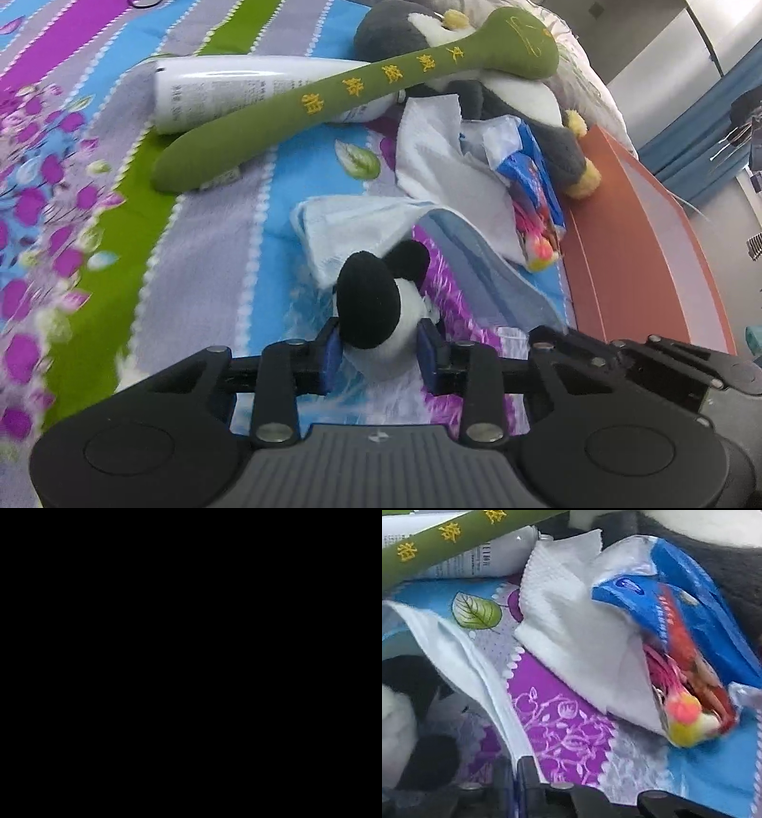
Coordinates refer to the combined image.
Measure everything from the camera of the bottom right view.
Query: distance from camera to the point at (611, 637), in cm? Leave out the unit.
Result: 28.7
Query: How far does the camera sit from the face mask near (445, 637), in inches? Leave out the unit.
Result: 6.3
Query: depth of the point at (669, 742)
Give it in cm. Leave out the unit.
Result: 28.0
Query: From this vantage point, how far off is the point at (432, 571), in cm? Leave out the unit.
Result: 33.3
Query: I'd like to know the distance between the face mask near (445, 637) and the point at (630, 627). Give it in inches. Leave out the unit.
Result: 5.8
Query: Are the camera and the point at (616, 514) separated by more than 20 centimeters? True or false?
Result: true
